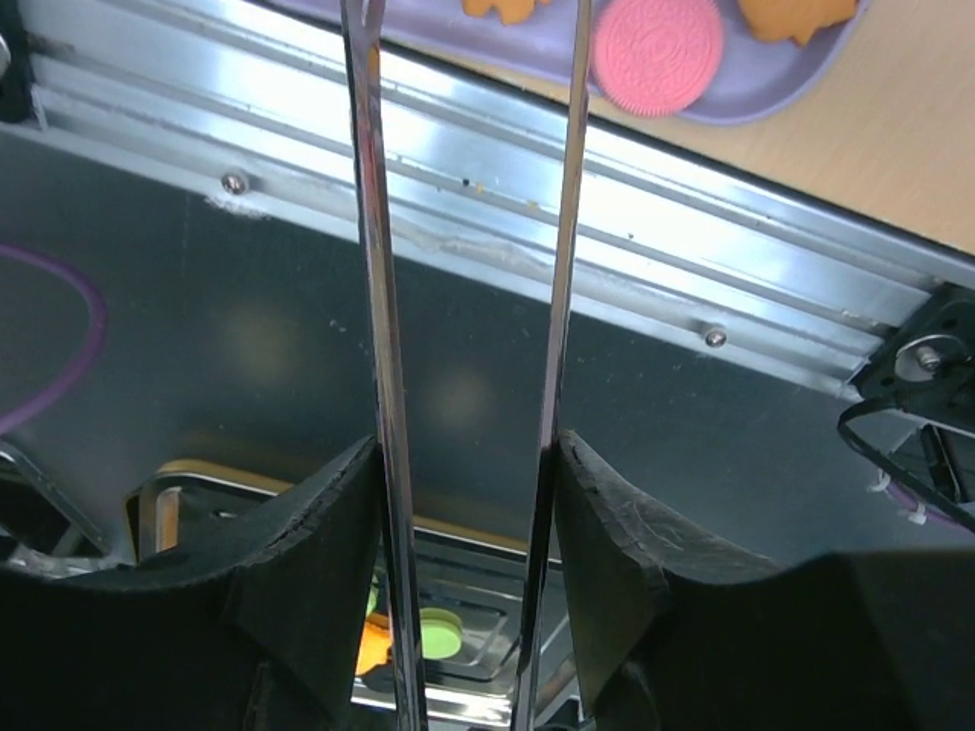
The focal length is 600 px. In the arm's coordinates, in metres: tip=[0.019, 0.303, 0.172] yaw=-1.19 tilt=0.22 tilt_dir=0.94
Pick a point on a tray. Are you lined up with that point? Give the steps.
Tray: pixel (764, 76)
Spot straight below the gripper: (517, 196)
Gap right in the image: about 0.089 m
Gap up in the image: about 0.053 m
Image right, in the arm's axes = (cos(yaw), sin(yaw)) = (cos(-1.19), sin(-1.19)) = (0.372, -0.928)
Image up, in the arm's axes = (-sin(yaw), cos(yaw)) = (0.928, 0.372)
Move = gap right * image right + gap up * image up = 0.089 * (0.372, -0.928) + 0.053 * (0.928, 0.372) = (0.082, -0.063) m
Target = tip + move = (0.019, 0.303) + (0.082, -0.063) = (0.101, 0.240) m
Distance to move = sqrt(0.082^2 + (-0.063)^2) = 0.103 m
Lined up (within 0.02 m)? 0.103 >= 0.02, so no
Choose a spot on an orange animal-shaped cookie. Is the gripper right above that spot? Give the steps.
Orange animal-shaped cookie: pixel (773, 26)
Spot straight below the gripper: (517, 196)
Gap right in the image: about 0.084 m
Gap up in the image: about 0.071 m
Image right, in the arm's axes = (cos(yaw), sin(yaw)) = (cos(-1.19), sin(-1.19)) = (0.372, -0.928)
Image up, in the arm's axes = (-sin(yaw), cos(yaw)) = (0.928, 0.372)
Move = gap right * image right + gap up * image up = 0.084 * (0.372, -0.928) + 0.071 * (0.928, 0.372) = (0.097, -0.052) m
Target = tip + move = (0.019, 0.303) + (0.097, -0.052) = (0.116, 0.251) m
Distance to move = sqrt(0.097^2 + (-0.052)^2) = 0.110 m
Lined up (within 0.02 m)? 0.110 >= 0.02, so no
